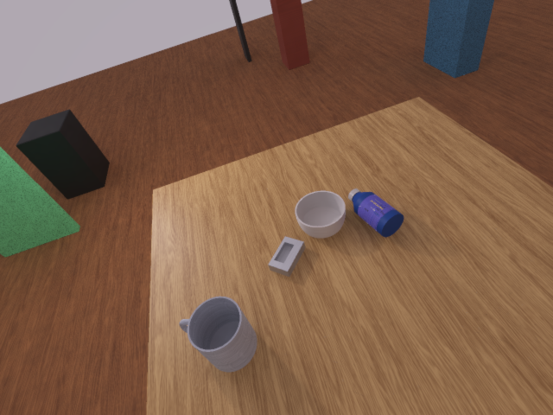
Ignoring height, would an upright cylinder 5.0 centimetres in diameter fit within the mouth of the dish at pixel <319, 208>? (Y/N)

Y.

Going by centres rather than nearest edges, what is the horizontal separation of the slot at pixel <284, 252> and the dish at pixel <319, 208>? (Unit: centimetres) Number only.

12.3

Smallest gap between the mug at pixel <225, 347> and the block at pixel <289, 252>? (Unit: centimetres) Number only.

11.8

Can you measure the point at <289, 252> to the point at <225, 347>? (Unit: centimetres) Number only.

25.5

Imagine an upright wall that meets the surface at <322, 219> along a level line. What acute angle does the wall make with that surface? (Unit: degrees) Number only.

90

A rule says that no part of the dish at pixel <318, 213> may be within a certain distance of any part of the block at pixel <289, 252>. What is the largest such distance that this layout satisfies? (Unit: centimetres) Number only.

2.5

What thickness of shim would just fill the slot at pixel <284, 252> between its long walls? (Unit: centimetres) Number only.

2.3

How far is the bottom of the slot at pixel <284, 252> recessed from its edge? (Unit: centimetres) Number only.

1.1

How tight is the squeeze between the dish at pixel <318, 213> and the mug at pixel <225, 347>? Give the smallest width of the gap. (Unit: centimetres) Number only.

22.3

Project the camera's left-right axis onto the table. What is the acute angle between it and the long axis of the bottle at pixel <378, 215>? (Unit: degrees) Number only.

60

